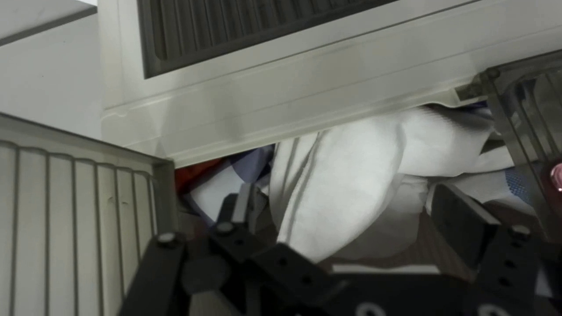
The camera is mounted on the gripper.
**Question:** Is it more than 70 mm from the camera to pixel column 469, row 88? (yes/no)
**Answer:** Yes

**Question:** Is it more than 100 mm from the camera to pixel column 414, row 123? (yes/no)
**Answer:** Yes

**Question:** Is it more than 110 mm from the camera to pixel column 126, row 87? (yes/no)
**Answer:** Yes

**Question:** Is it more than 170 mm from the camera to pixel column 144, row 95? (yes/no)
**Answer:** Yes

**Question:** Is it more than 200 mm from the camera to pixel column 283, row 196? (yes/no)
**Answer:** Yes

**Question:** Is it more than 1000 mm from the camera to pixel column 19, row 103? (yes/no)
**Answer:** No

